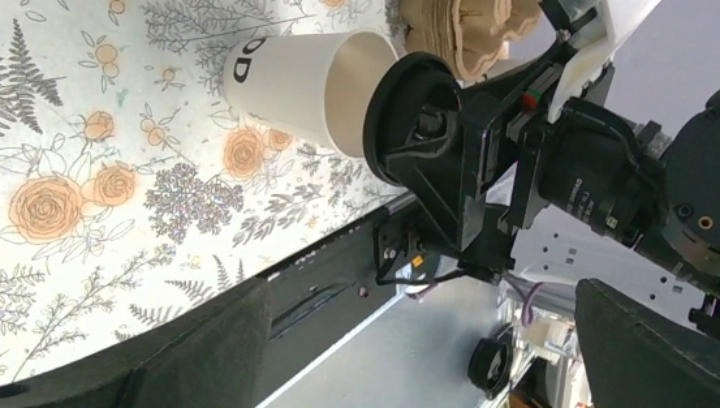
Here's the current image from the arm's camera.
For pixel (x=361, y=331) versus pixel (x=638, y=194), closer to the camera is pixel (x=638, y=194).
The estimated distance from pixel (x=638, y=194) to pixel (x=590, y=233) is 31 centimetres.
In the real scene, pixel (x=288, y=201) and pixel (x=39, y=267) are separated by 20 centimetres, point to point.
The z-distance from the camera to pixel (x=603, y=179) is 25 centimetres.
